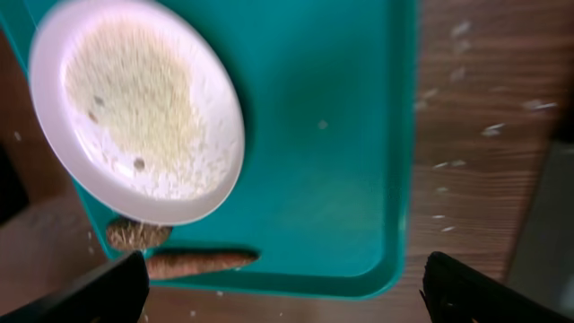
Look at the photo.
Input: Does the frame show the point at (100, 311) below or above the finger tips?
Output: below
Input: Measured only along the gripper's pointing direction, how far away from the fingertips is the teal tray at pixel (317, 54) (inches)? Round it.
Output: ~6 inches
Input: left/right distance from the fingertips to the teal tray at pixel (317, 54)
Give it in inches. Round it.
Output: 1 inch to the right
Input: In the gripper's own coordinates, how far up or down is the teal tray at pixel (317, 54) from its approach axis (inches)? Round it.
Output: 2 inches up
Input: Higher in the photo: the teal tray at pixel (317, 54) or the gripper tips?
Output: the teal tray at pixel (317, 54)
